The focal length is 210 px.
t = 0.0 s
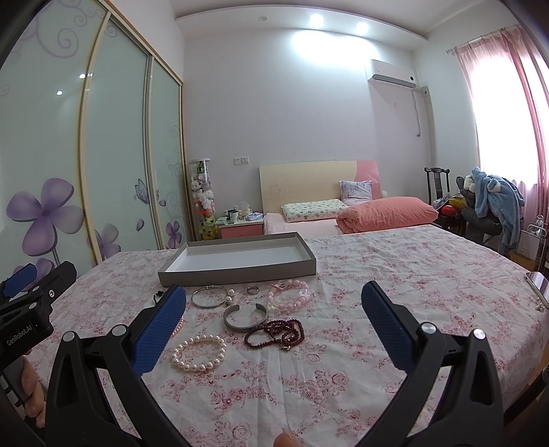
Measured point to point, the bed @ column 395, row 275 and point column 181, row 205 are 2.21 m apart.
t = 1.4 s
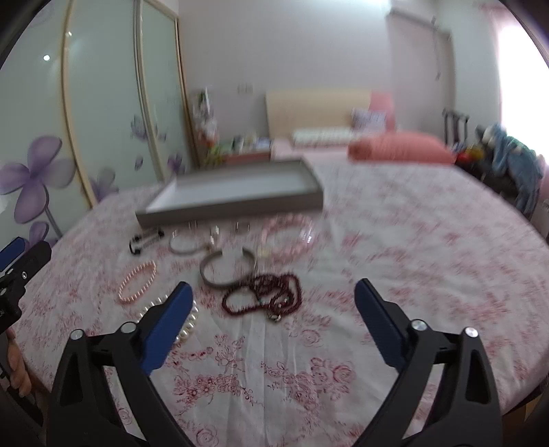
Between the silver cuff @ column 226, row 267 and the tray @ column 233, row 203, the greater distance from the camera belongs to the tray.
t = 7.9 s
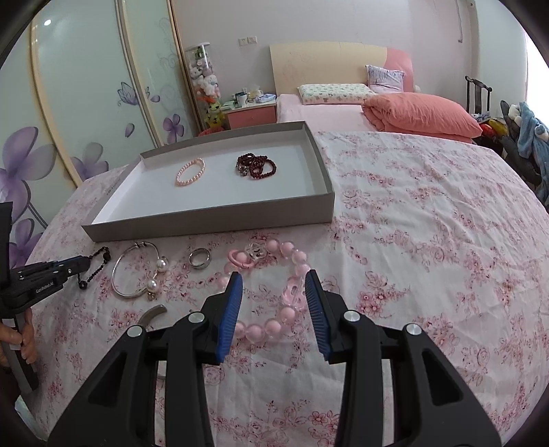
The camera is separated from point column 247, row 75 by 1.69 m.
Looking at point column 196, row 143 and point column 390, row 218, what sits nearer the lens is point column 390, row 218.
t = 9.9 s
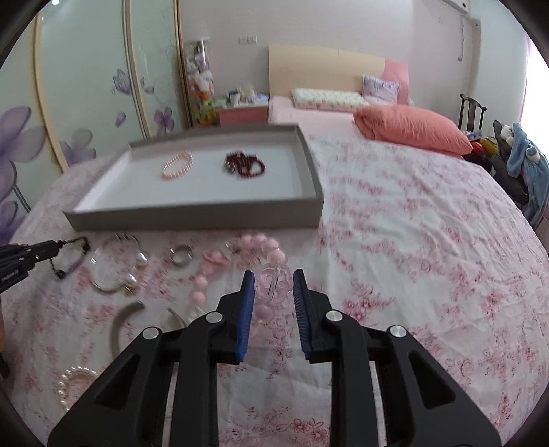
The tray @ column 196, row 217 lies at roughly 0.18 m from the camera.
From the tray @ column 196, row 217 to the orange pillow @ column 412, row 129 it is 1.14 m.
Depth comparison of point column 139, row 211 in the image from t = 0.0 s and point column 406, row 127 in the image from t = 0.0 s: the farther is point column 406, row 127 in the image from t = 0.0 s.
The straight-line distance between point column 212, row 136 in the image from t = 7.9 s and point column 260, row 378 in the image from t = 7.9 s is 0.35 m.
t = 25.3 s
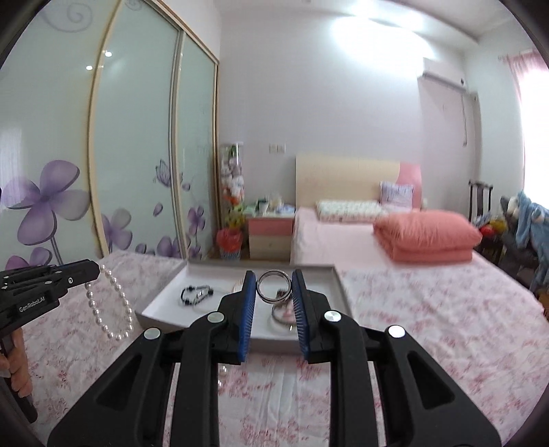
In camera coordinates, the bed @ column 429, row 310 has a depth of 0.28 m.
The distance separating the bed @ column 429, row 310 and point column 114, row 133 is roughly 1.39 m.
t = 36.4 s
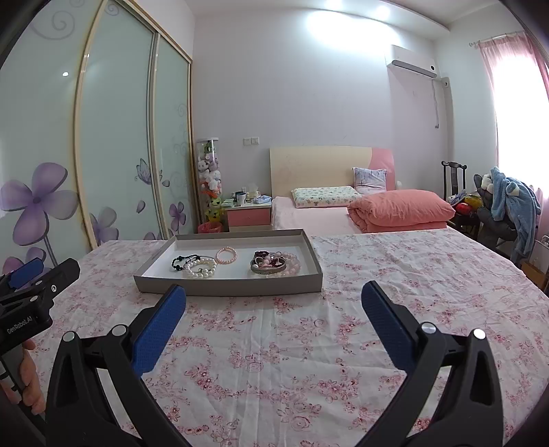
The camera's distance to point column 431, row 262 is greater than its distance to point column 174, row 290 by 0.25 m.
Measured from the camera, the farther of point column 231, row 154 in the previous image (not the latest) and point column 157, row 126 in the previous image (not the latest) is point column 231, row 154 in the previous image (not the latest).
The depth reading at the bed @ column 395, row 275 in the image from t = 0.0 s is 0.35 m.
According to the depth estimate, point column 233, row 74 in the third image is 1.68 m from the camera.
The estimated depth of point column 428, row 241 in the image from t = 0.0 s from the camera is 0.48 m.
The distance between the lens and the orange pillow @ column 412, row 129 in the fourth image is 0.85 m.
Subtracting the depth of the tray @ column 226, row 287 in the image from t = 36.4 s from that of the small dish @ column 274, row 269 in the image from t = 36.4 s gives 0.05 m.
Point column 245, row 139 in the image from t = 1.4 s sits 2.09 m from the camera.
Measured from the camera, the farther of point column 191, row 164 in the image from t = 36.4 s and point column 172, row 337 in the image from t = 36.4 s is point column 191, row 164 in the image from t = 36.4 s.
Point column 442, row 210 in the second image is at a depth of 0.29 m.
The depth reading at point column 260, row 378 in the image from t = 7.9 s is 0.11 m.
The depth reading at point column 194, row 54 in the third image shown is 1.39 m.
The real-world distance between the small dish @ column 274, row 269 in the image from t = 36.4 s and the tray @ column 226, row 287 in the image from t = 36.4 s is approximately 0.09 m.
